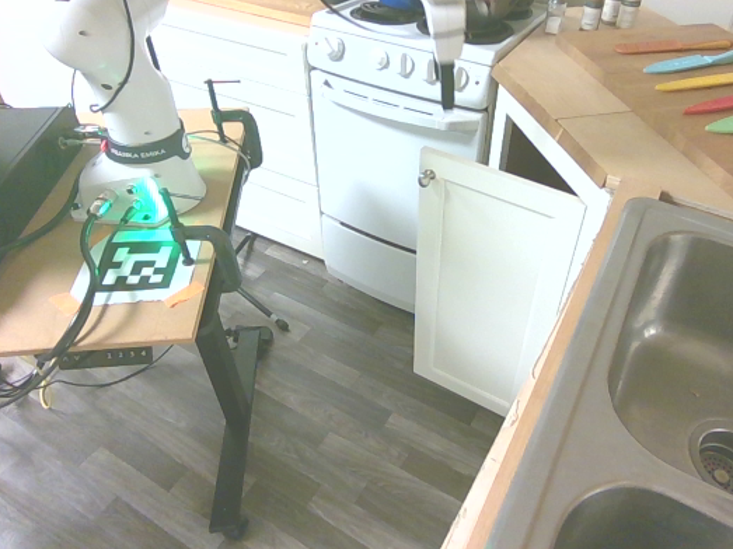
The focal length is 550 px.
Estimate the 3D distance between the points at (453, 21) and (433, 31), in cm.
2.8
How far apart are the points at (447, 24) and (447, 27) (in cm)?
0.3
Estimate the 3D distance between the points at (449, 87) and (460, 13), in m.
0.131
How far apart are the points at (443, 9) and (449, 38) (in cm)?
3.7
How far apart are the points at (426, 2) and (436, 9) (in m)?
0.018
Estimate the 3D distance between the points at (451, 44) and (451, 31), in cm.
1.6
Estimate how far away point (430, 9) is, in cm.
70.6
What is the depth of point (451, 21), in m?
0.711
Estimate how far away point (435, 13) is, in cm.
70.7
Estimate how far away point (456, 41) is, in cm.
72.5
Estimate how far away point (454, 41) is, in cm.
72.5
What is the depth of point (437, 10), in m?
0.706
